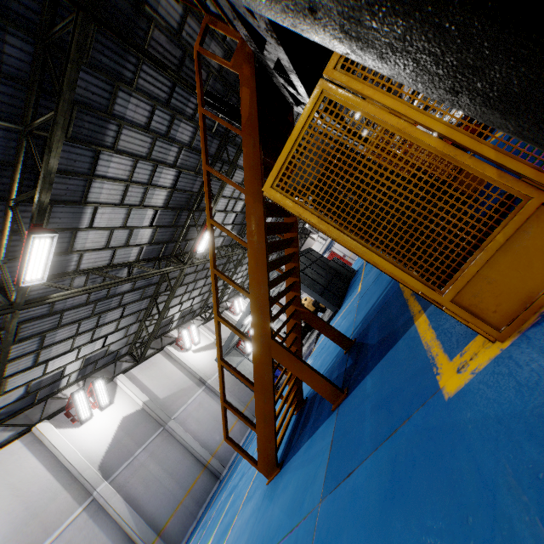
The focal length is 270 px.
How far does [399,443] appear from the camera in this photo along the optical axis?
2.38 metres

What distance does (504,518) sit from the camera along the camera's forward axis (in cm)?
128

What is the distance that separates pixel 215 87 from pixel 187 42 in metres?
2.10

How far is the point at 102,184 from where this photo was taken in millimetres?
9047

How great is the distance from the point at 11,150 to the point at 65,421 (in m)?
12.2

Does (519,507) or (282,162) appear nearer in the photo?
(519,507)

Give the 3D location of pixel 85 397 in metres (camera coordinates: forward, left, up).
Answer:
(13.18, 9.04, -6.08)

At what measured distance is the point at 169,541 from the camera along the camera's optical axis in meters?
11.1

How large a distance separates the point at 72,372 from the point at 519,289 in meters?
17.5

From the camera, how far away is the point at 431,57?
1.88 ft

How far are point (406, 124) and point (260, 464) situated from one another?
241 inches

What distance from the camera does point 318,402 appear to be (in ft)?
19.5

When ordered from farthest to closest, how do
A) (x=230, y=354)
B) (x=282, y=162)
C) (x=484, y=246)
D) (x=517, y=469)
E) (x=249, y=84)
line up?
1. (x=230, y=354)
2. (x=249, y=84)
3. (x=282, y=162)
4. (x=484, y=246)
5. (x=517, y=469)

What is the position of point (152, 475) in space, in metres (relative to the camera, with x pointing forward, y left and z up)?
(12.66, 5.56, -9.48)

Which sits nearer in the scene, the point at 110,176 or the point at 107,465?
the point at 110,176

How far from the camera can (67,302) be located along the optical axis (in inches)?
425

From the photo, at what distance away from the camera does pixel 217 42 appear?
9.50 m

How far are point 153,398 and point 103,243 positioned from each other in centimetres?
997

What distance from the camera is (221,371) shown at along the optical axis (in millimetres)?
5363

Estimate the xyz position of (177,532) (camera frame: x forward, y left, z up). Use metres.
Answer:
(11.43, 3.98, -10.95)

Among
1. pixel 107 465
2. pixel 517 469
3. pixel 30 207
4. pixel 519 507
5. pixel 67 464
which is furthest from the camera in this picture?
pixel 107 465

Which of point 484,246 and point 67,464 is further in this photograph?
point 67,464

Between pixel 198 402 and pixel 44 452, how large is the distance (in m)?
7.54
